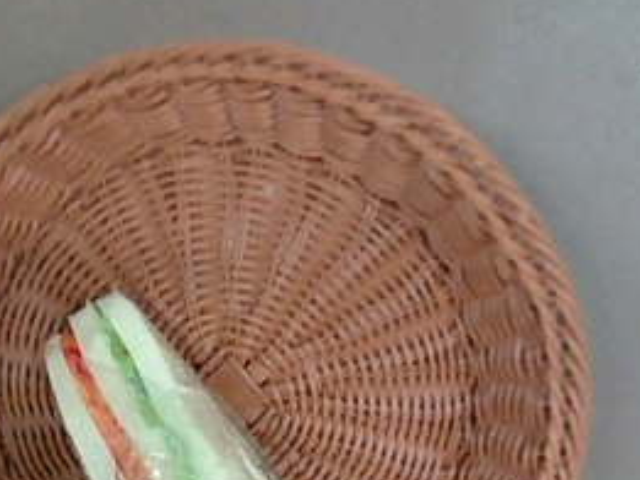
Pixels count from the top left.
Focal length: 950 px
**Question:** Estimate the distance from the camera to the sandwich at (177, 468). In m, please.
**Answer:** 0.341

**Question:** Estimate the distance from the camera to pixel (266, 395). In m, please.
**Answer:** 0.414

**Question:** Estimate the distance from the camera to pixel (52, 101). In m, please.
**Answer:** 0.367

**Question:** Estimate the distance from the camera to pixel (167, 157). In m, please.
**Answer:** 0.407

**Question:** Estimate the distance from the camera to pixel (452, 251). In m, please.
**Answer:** 0.403

